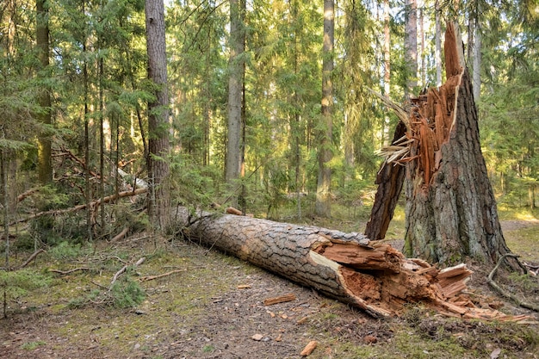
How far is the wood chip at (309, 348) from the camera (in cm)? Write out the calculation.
Edges: (315, 341), (302, 357)
Real size: about 19.8 cm
Size in the image = sqrt((315 - 302)^2 + (357 - 341)^2) = 21 px
Focal length: about 350 px
Distance from the camera = focal length * real size / size in the image = 350 * 19.8 / 21 = 330.0 cm
